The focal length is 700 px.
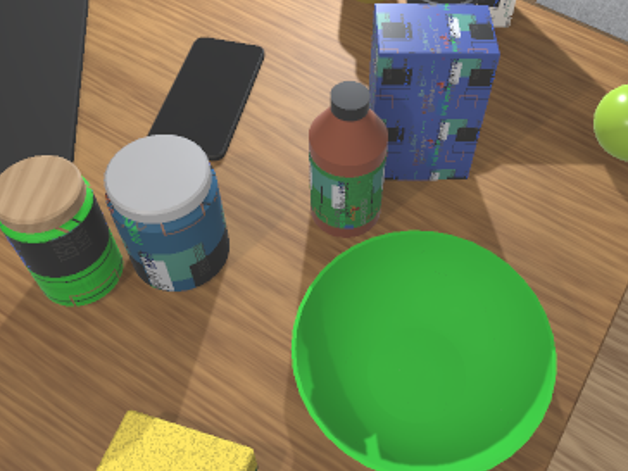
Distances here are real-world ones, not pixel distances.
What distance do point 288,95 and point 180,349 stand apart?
0.940 ft

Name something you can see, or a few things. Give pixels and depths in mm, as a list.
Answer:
- bowl (423, 356): 559 mm

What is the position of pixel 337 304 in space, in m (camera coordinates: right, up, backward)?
(0.019, -0.054, -0.556)

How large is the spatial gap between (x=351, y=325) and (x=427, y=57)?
22.0cm

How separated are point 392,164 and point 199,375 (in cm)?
24.6

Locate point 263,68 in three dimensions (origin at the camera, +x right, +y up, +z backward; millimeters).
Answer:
(-54, 178, -742)

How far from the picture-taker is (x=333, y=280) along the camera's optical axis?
54.7cm

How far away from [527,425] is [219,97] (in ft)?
1.406

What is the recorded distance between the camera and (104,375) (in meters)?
0.563

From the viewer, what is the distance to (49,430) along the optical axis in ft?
1.777

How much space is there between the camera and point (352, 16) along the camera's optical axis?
0.787 metres

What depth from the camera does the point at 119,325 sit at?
1.919 ft

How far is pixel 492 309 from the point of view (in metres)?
0.554

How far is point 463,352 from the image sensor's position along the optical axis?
55.9cm

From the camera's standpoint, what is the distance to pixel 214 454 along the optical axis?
0.488 metres
